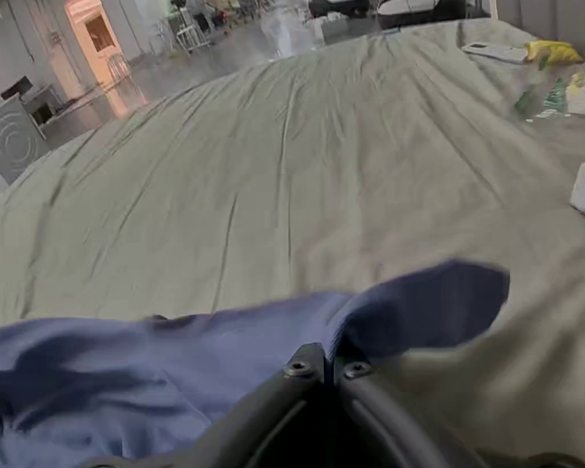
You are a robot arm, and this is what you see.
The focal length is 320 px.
How far away does the surface at <575, 414> sit from the point where this was shot? Measure in inches. Just the number.
5

whats closer to the camera the surface at <270, 162> or the surface at <572, 319>
surface at <572, 319>

For the surface at <371, 8> and the surface at <132, 244>, whose distance to the camera is larger?
surface at <371, 8>

